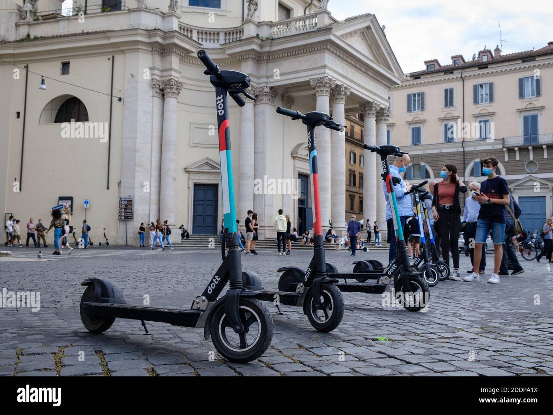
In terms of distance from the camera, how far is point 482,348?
3854 millimetres

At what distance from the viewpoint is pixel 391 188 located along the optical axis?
6.12 meters

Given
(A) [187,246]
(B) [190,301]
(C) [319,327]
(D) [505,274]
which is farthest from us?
(A) [187,246]

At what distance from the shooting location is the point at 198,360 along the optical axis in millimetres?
3383

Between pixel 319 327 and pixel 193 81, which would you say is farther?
pixel 193 81

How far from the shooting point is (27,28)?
95.1 ft

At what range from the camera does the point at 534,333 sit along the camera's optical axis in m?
4.49

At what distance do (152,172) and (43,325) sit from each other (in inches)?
898

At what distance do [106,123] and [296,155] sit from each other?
1129 cm

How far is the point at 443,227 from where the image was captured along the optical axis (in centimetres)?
982

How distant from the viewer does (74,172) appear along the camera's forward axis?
2736cm

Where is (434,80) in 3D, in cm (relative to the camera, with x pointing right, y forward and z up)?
(1417, 4586, 1132)

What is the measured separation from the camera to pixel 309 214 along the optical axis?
3337cm

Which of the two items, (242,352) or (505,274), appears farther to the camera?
(505,274)

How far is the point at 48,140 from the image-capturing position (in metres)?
28.0

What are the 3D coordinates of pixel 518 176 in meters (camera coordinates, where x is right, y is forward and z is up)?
(19.44, 41.23, 2.46)

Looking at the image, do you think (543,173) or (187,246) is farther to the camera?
(543,173)

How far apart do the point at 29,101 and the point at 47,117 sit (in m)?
1.33

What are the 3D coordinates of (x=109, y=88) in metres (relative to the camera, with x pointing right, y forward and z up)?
(-8.81, 27.10, 6.29)

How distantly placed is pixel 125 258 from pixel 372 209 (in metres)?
19.7

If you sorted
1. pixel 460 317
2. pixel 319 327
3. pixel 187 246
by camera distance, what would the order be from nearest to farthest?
1. pixel 319 327
2. pixel 460 317
3. pixel 187 246

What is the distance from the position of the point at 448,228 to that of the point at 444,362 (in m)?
6.88

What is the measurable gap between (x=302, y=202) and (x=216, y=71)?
2928cm
